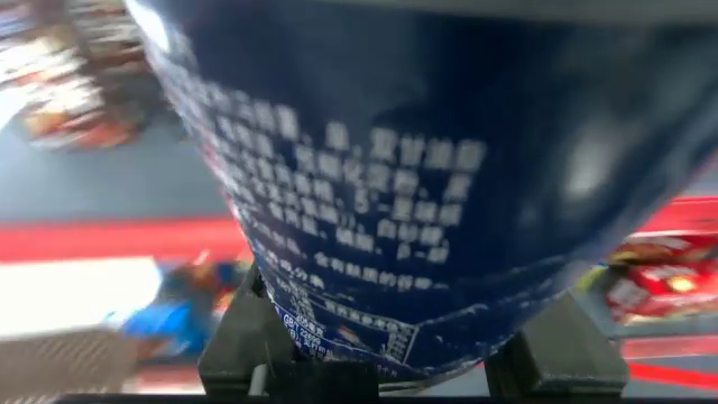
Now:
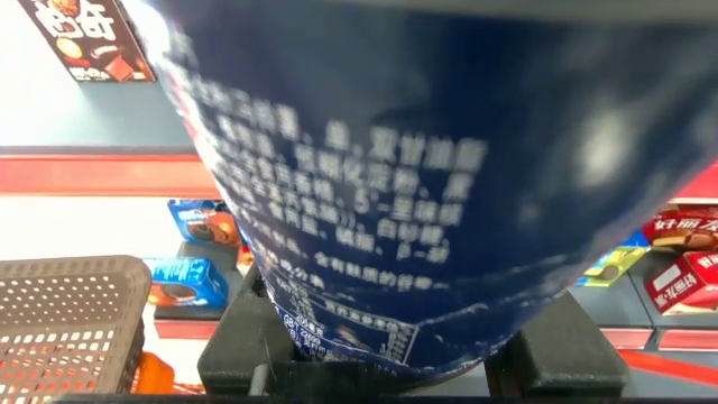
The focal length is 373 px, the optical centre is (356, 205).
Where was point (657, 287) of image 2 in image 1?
[613, 300]
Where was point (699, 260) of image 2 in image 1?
[649, 274]
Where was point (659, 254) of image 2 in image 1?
[615, 268]
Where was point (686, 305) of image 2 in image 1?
[638, 315]
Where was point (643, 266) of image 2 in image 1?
[601, 280]
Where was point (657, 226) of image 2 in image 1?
hidden
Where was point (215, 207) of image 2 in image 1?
hidden
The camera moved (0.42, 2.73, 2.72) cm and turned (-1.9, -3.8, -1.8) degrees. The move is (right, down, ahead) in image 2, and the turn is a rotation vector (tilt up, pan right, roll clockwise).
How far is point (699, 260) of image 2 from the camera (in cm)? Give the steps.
Match in image 1: (649, 274)
Lens distortion: small
With the camera's turn undone = (649, 274) rotated by (1.9, 3.8, 1.8) degrees = (687, 275)
Shift in y = 275 - 260 = 15 px
Pixels from centre = 275 - 205 = 70 px
Depth = (focal length · move down - pixels from centre · move ahead) / shift = (373 · 2.73 - 70 · 2.72) / 15 = (1018.29 - 190.4) / 15 = 827.89 / 15 = 55.2 cm
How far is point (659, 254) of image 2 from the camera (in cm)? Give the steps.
Match in image 1: (615, 268)
Lens distortion: small
With the camera's turn undone = (615, 268) rotated by (1.9, 3.8, 1.8) degrees = (650, 267)
Shift in y = 267 - 254 = 13 px
Pixels from centre = 267 - 205 = 62 px
Depth = (focal length · move down - pixels from centre · move ahead) / shift = (373 · 2.73 - 62 · 2.72) / 13 = (1018.29 - 168.64) / 13 = 849.65 / 13 = 65.4 cm
